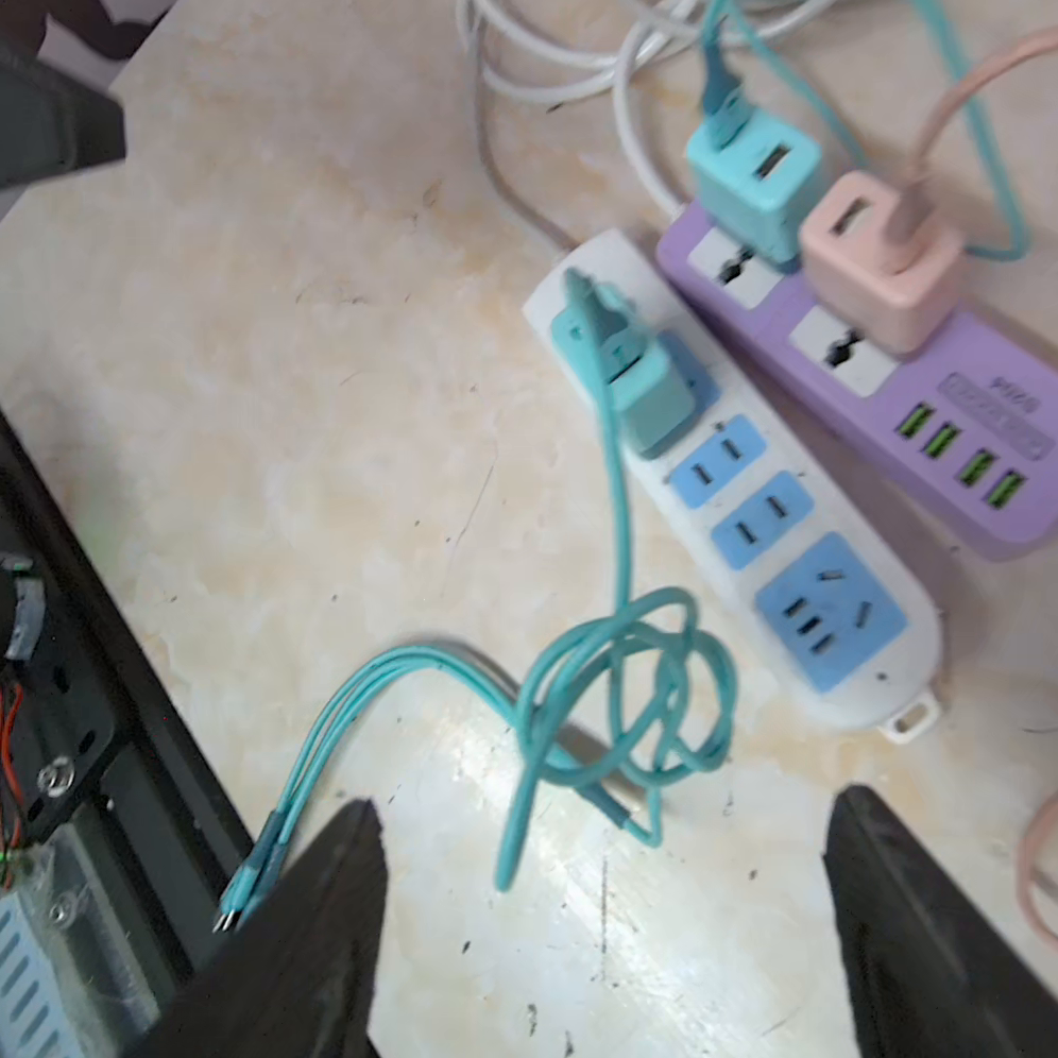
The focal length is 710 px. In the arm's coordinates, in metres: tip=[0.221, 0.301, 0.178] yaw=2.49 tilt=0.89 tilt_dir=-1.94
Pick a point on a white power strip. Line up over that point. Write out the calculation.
White power strip: at (829, 692)
Going straight down, the gripper lands at: (758, 766)
Offset right in the image ≈ 0.026 m
Offset up in the image ≈ 0.020 m
Image right, in the arm's axes = (cos(yaw), sin(yaw)) = (cos(2.49), sin(2.49)) = (-0.795, 0.606)
Image up, in the arm's axes = (-sin(yaw), cos(yaw)) = (-0.606, -0.795)
Move = offset right · image right + offset up · image up = 0.026 · (-0.795, 0.606) + 0.020 · (-0.606, -0.795) = (-0.033, 0.000) m
Target = tip + move = (0.221, 0.301) + (-0.033, 0.000) = (0.188, 0.301) m
Length of the move = √((-0.033)² + 0.000²) = 0.033 m
Lined up to begin with (within 0.02 m)? 0.033 ≥ 0.02, so no
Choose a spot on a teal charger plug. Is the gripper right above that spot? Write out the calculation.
Teal charger plug: at (637, 375)
Going straight down, the gripper lands at: (758, 766)
Offset right in the image ≈ -0.017 m
Offset up in the image ≈ 0.101 m
Image right, in the arm's axes = (cos(yaw), sin(yaw)) = (cos(2.49), sin(2.49)) = (-0.795, 0.606)
Image up, in the arm's axes = (-sin(yaw), cos(yaw)) = (-0.606, -0.795)
Move = offset right · image right + offset up · image up = -0.017 · (-0.795, 0.606) + 0.101 · (-0.606, -0.795) = (-0.048, -0.091) m
Target = tip + move = (0.221, 0.301) + (-0.048, -0.091) = (0.173, 0.210) m
Length of the move = √((-0.048)² + (-0.091)²) = 0.103 m
Lined up (within 0.02 m)? 0.103 ≥ 0.02, so no
